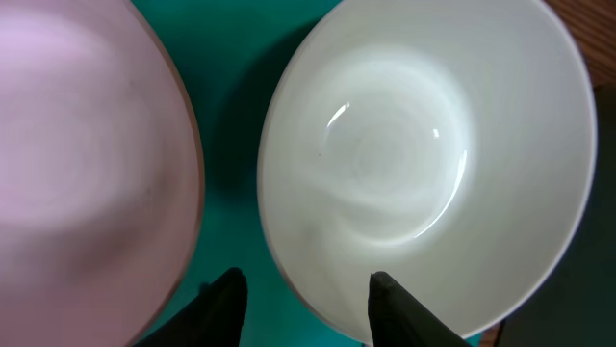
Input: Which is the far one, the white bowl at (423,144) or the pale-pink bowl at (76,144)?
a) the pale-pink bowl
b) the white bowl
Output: b
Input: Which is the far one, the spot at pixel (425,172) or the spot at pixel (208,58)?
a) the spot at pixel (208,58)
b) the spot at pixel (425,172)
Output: b
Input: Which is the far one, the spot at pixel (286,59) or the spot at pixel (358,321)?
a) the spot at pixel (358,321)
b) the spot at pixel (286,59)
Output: b
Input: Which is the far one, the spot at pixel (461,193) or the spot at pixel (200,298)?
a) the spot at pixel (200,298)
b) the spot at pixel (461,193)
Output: b
